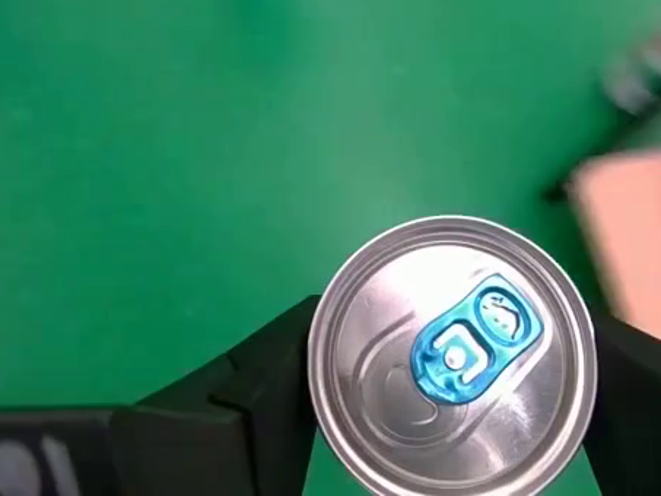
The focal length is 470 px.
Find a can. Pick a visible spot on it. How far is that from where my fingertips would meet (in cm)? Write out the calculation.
Where the fingertips would meet: at (446, 317), depth ≈ 10.9 cm
Can: at (453, 350), depth ≈ 7.9 cm
Ahead = object depth - fingertip depth = 7.9 - 10.9 = -3.0 cm
Right of the fingertips ≈ -0.2 cm
Down from the fingertips ≈ 0.0 cm
Straight-line distance = √(ahead² + right² + down²) = √((-3.0)² + (-0.2)² + 0.0²) = 3.0 cm
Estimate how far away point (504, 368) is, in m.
0.078
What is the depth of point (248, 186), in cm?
28.1
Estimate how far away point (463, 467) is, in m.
0.074
